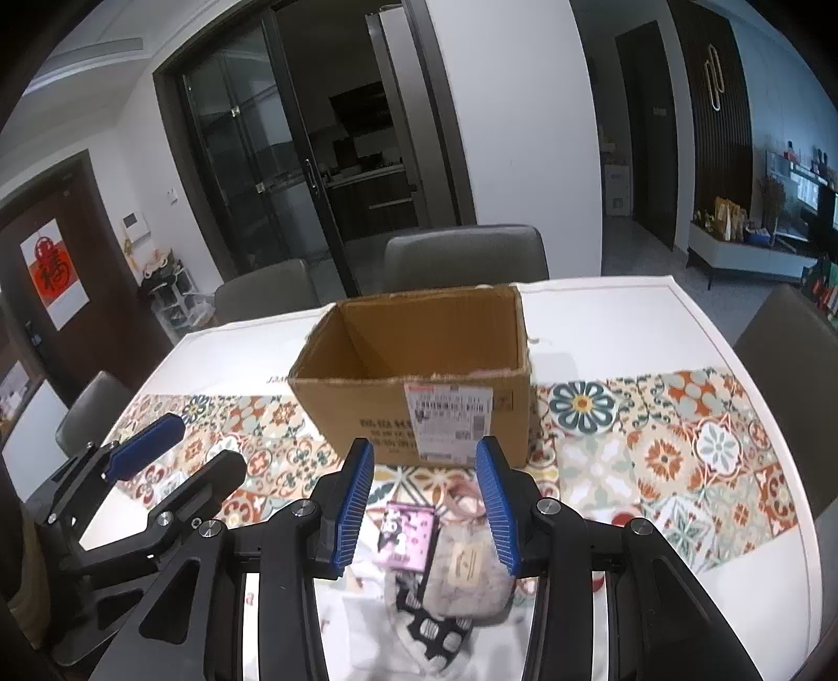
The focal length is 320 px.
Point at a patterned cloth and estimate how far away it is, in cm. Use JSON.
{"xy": [679, 450], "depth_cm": 28.4}
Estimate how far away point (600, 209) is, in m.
1.159
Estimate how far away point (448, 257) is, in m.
0.677
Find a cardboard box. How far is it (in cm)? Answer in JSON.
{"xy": [449, 351], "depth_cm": 41.4}
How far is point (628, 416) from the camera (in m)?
0.343
